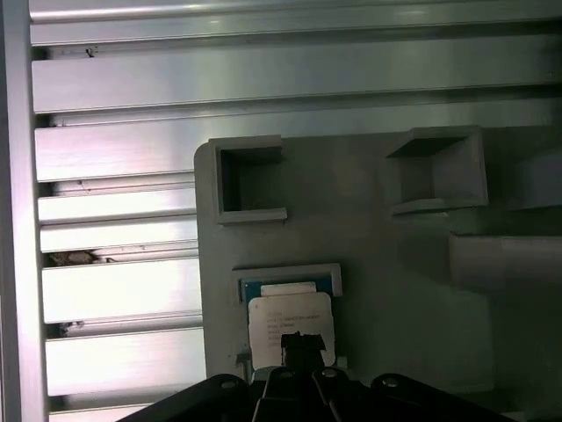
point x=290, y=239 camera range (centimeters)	19
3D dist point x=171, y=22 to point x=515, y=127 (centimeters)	21
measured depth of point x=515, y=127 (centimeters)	20
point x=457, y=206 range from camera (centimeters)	16
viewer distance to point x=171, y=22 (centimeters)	20
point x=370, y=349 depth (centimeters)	19
